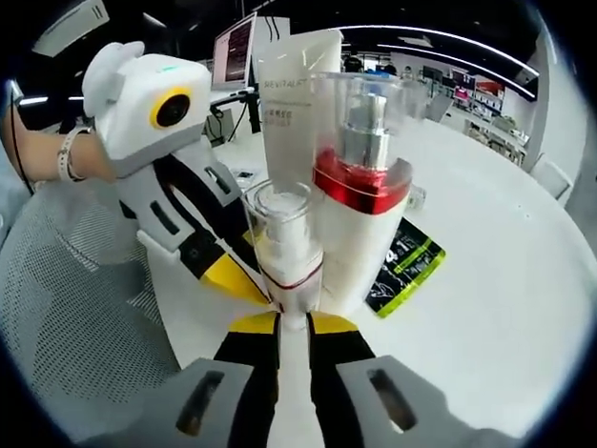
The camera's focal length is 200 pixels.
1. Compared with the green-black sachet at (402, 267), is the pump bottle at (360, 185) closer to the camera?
Yes.
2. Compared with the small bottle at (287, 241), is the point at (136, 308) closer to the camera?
No.
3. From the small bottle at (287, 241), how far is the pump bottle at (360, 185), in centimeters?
Just about 3.5 cm.
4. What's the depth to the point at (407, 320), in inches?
That's 5.6 in.
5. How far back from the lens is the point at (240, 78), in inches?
16.9 in from the camera.
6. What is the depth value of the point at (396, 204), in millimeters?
Its depth is about 74 mm.
